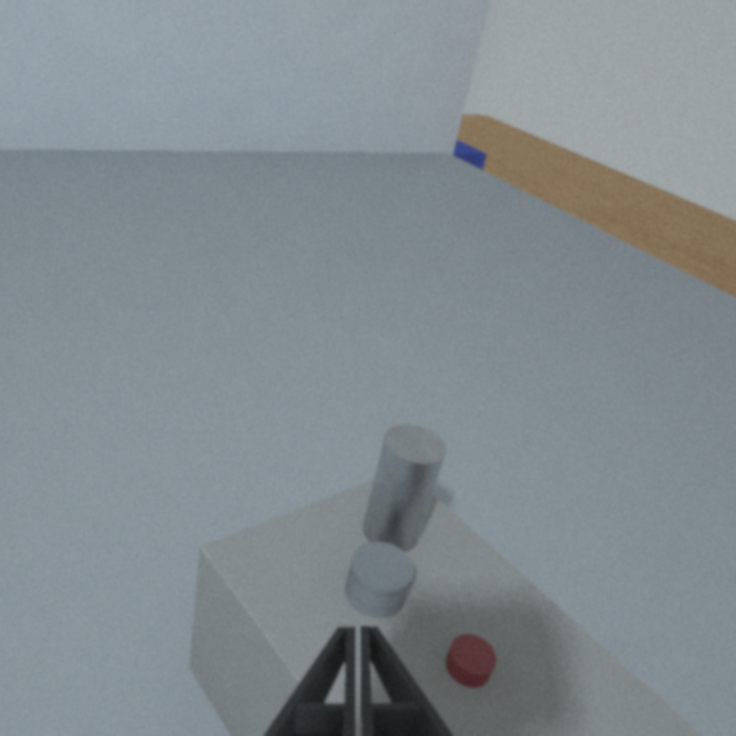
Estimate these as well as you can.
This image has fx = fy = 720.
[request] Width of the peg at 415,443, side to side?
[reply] 2.5cm
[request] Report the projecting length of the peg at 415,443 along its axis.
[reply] 4.8cm
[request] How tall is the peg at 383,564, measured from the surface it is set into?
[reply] 1.5cm
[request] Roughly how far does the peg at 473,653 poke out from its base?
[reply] 0.8cm
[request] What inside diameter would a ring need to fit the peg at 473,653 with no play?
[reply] 1.7cm
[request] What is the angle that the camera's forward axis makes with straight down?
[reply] 60 deg
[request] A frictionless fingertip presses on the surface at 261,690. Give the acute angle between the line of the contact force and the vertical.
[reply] 90 deg
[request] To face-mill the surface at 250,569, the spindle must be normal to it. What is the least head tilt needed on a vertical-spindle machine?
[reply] 0 deg
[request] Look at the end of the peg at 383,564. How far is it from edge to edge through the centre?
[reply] 2.4cm
